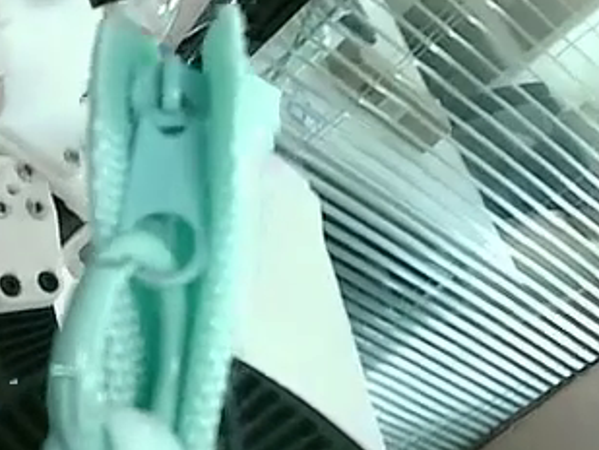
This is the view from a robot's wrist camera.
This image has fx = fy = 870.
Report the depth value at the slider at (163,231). 105 mm.
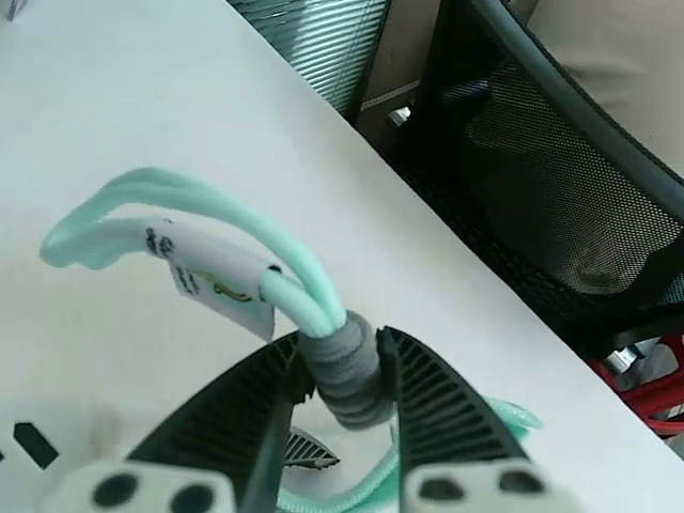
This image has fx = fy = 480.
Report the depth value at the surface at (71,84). 431 mm.
